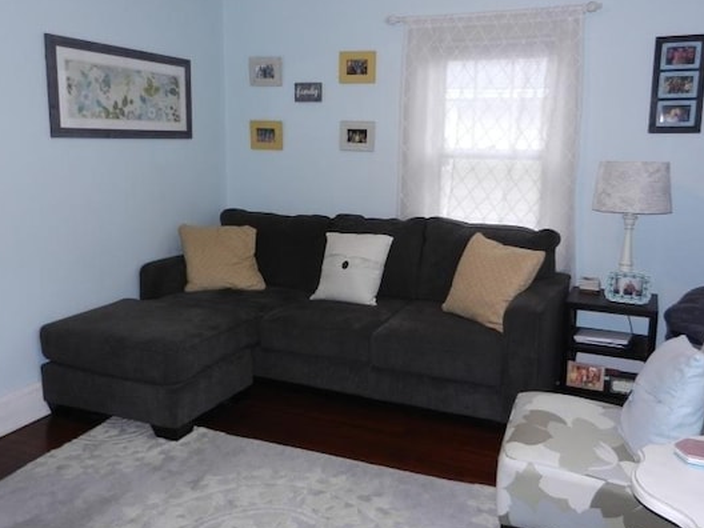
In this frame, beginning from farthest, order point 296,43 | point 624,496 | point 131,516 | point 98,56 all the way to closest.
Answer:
point 296,43 → point 98,56 → point 131,516 → point 624,496

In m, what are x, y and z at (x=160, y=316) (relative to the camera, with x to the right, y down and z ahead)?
(-0.96, 0.26, 3.08)

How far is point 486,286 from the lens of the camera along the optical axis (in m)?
3.05

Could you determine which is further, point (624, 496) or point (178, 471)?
point (178, 471)

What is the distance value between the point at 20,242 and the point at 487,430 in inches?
95.0

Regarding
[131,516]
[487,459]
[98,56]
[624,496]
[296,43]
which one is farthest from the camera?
[296,43]

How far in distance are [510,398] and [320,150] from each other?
2.12m

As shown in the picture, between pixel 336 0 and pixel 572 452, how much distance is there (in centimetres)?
315

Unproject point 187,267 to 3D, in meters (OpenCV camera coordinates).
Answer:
(-1.00, 0.02, 3.74)

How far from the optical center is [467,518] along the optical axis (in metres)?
2.28

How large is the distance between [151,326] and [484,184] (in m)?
2.06

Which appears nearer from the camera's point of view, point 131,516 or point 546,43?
point 131,516

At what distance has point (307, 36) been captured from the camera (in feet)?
13.2

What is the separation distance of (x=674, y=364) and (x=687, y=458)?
1.45 ft

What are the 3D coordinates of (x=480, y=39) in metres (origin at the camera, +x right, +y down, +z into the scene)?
(0.76, -1.32, 3.53)

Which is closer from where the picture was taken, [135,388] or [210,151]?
[135,388]

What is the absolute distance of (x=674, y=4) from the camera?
316 cm

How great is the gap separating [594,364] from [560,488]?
1818 mm

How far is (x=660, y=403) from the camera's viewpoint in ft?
5.75

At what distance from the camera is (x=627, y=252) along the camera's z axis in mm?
3227

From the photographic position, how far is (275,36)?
13.5 feet

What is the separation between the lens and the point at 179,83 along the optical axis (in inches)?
151

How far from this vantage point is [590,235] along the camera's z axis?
3.53 metres
